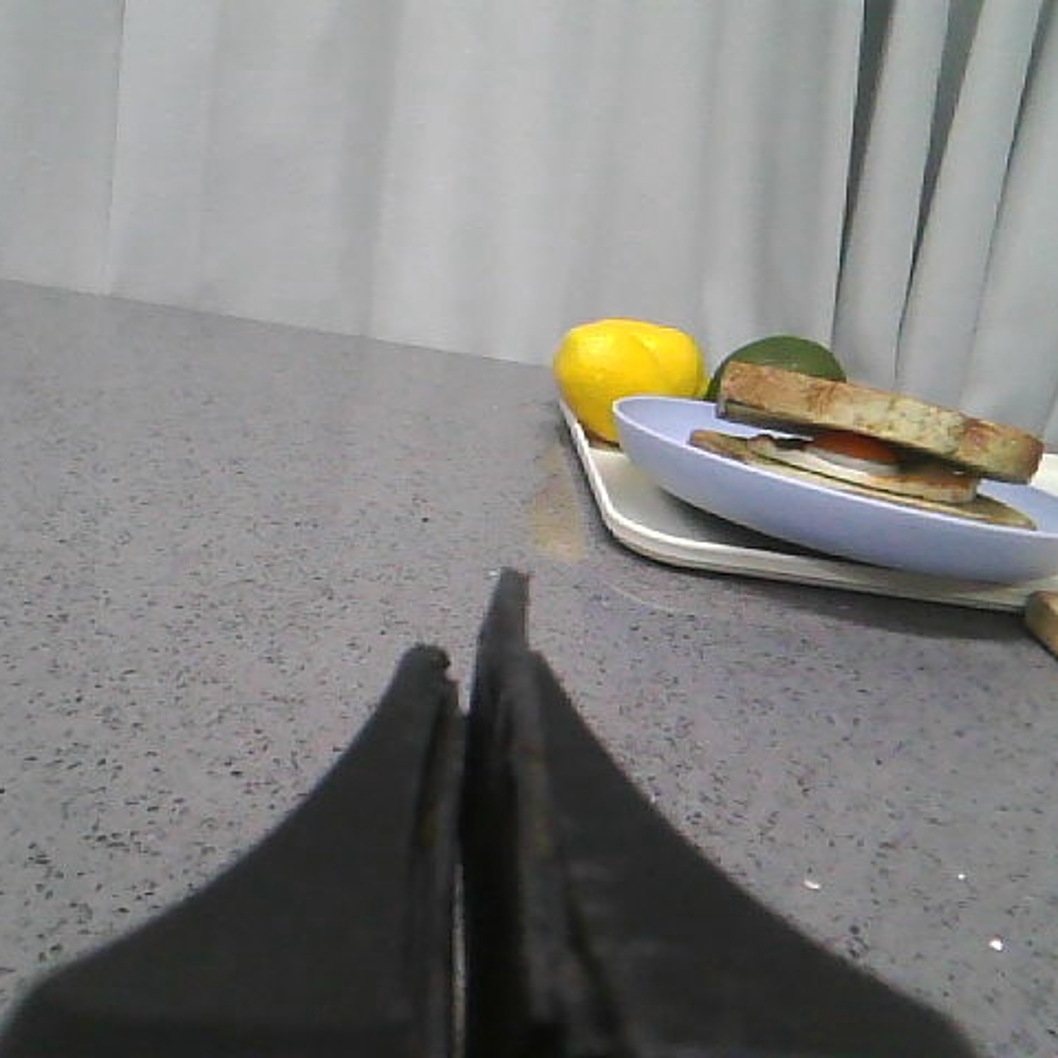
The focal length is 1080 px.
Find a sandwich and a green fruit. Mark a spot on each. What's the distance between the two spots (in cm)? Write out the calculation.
Sandwich: pixel (887, 446), depth ≈ 47.2 cm
Green fruit: pixel (783, 351), depth ≈ 65.3 cm
Difference across the image ≈ 6.3 cm
Depth difference = 65.3 - 47.2 = 18.1 cm
Total distance = sqrt(difference across the image^2 + depth difference^2) = sqrt(6.3^2 + 18.1^2) = 19.2 cm
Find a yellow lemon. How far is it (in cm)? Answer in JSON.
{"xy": [607, 362], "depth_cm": 57.8}
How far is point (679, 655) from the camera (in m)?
0.380
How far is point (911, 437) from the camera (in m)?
0.457
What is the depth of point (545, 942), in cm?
7.1
